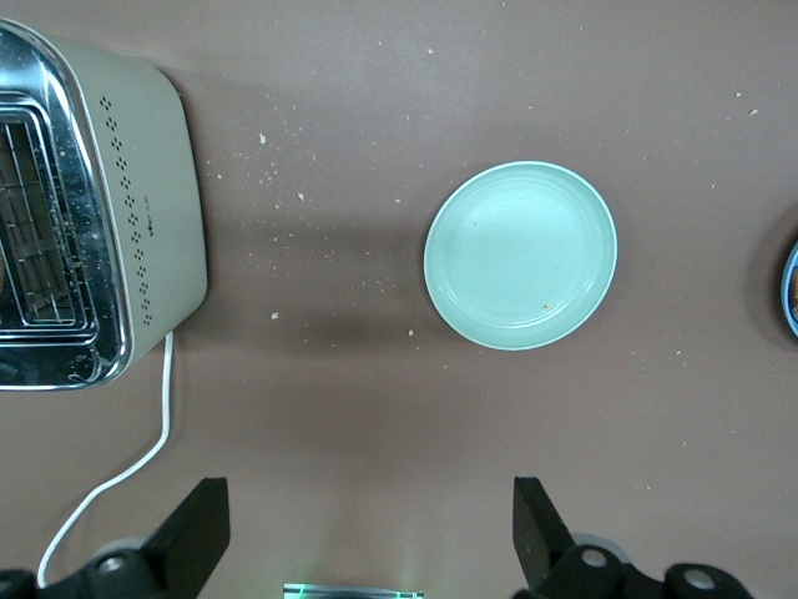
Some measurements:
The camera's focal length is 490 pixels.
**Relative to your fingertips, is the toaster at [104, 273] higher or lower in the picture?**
Higher

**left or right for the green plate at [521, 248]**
Right

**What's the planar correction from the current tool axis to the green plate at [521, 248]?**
Right by 5.3 inches / up by 3.6 inches

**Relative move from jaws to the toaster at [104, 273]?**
Left by 7.7 inches / up by 2.7 inches / forward by 6.8 inches

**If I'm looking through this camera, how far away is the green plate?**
20.1 inches

